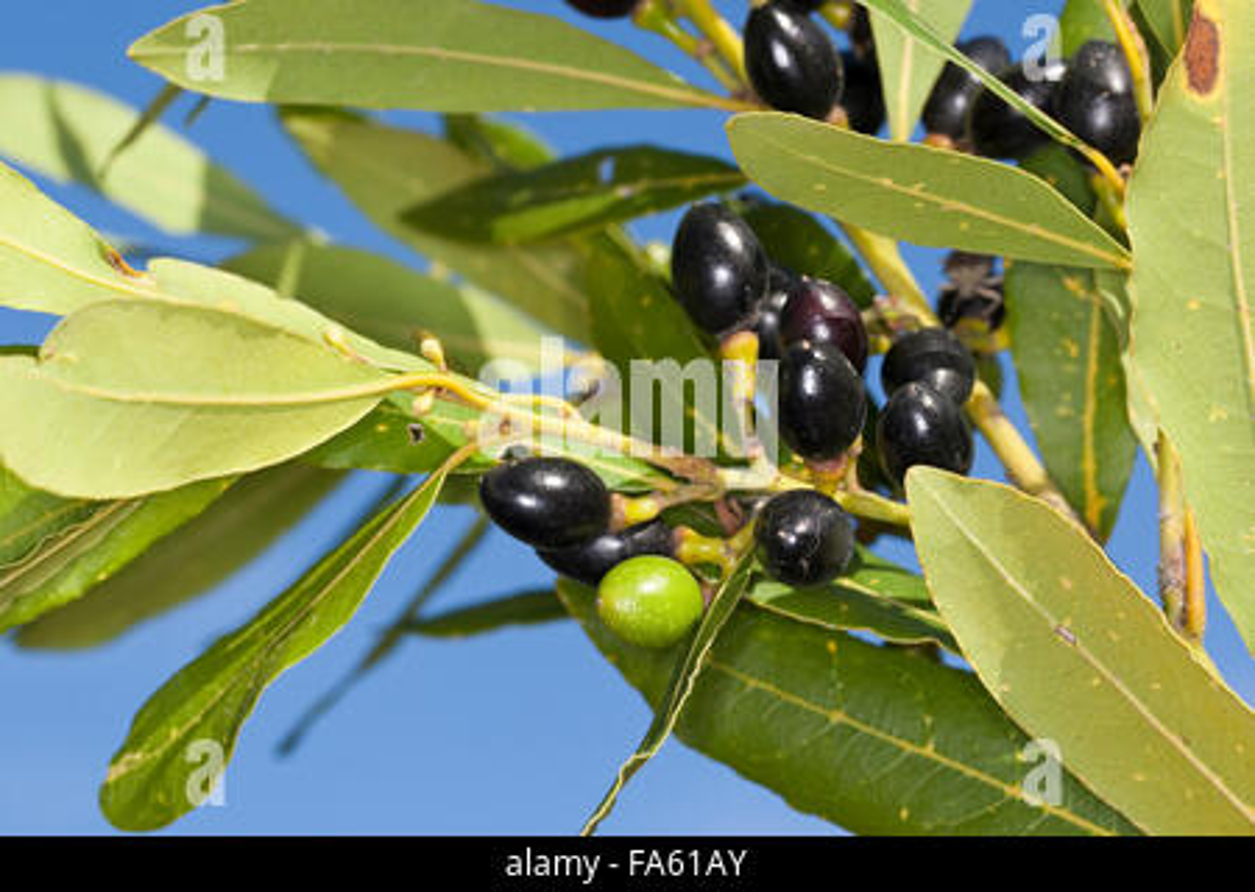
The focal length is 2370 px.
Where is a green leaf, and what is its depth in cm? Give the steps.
Location: (854, 728)
Edge pixels: (559, 589), (1128, 829)
Span in pixels = √((1128 - 559)² + (829 - 589)²) = 618 px
Actual span ≈ 5.9 cm
Depth = focal length · actual span / span in pixels = 2370 · 5.9 / 618 = 22.6 cm
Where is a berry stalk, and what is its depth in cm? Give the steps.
Location: (980, 394)
Edge pixels: (849, 224), (1072, 517)
Span in pixels = √((1072 - 849)² + (517 - 224)²) = 368 px
Actual span ≈ 3.8 cm
Depth = focal length · actual span / span in pixels = 2370 · 3.8 / 368 = 24.5 cm
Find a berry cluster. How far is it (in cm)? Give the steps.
Location: (1041, 87)
Edge pixels: (924, 107), (1133, 101)
Span in pixels = √((1133 - 924)² + (107 - 101)²) = 209 px
Actual span ≈ 2.1 cm
Depth = focal length · actual span / span in pixels = 2370 · 2.1 / 209 = 23.8 cm
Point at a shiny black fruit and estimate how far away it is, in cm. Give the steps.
Location: (609, 550)
Edge pixels: (553, 567), (670, 533)
Span in pixels = √((670 - 553)² + (567 - 533)²) = 122 px
Actual span ≈ 1.1 cm
Depth = focal length · actual span / span in pixels = 2370 · 1.1 / 122 = 21.4 cm
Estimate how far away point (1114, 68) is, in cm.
22.2
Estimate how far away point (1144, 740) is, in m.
0.196
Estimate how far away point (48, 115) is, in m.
0.321
